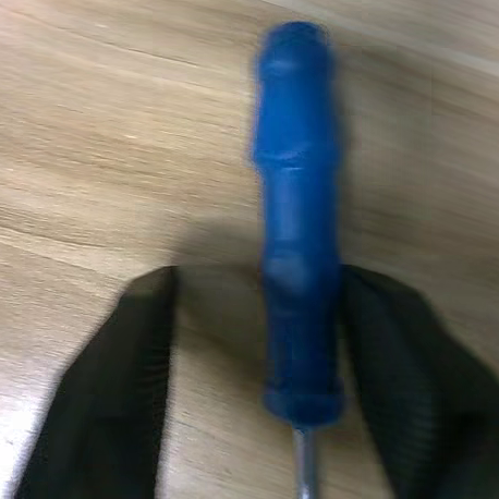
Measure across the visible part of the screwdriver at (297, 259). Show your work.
Actual size ~ 1.7 cm
Edges: (261, 260), (338, 259)
Apparent size = sqrt((338 - 261)**2 + (260 - 259)**2) = 77 px
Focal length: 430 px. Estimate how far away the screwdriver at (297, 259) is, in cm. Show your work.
Depth = focal length * actual size / apparent size = 430 * 1.7 / 77 = 9.5 cm
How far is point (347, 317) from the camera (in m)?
0.090
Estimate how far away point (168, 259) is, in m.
0.104
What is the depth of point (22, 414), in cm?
10.1
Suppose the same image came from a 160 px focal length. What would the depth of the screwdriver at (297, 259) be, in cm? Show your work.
Depth = focal length * actual size / apparent size = 160 * 1.7 / 77 = 3.5 cm
